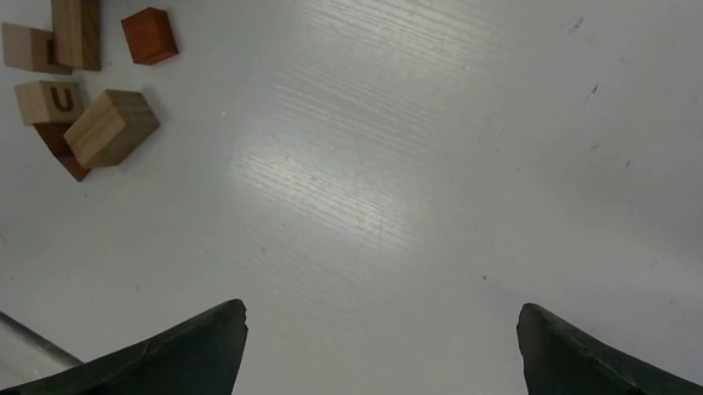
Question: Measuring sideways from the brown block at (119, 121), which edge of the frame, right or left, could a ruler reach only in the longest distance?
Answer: right

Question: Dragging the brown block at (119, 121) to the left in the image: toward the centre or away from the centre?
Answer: away from the centre

